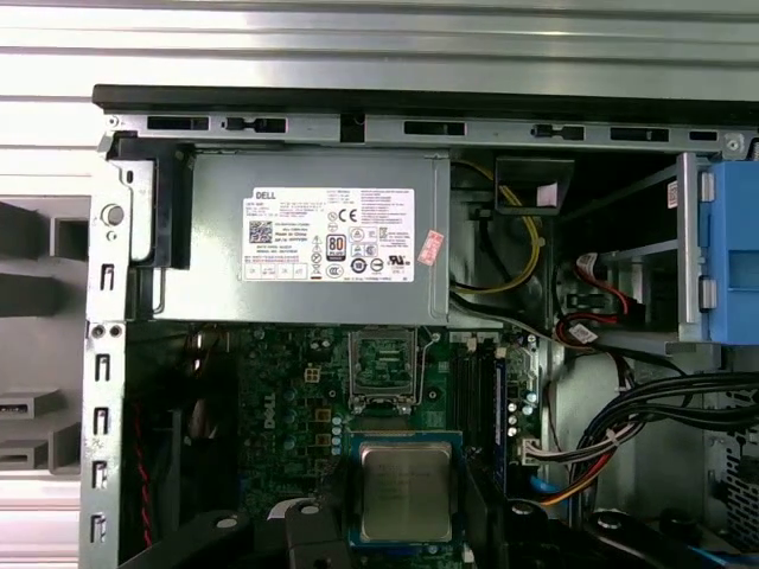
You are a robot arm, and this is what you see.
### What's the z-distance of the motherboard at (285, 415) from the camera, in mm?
I'd say 344 millimetres.

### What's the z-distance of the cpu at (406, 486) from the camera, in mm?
I'd say 150 millimetres.

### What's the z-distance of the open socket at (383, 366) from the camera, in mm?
I'd say 351 millimetres.

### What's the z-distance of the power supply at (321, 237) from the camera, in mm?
I'd say 212 millimetres.

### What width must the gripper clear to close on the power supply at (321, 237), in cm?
Something like 7.8 centimetres.

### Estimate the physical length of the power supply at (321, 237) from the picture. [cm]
11.4 centimetres, roughly.

